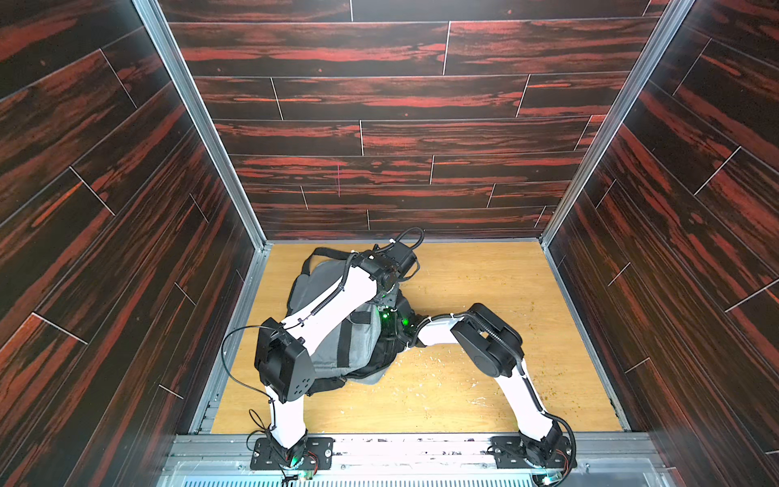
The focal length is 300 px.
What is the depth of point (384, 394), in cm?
85.3
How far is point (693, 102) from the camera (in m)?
0.648
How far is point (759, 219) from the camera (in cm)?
53.3
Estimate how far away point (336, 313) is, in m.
0.512
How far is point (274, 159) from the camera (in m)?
0.964
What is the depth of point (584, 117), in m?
0.871
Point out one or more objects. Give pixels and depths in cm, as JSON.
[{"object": "aluminium front rail", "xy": [414, 460], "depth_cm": 73.9}]
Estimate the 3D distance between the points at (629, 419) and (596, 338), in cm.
23.7
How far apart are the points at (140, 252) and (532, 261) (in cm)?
122.9
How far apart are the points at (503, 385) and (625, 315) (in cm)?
51.5
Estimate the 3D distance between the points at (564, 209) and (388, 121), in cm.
73.3
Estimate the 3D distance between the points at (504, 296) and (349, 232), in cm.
64.3
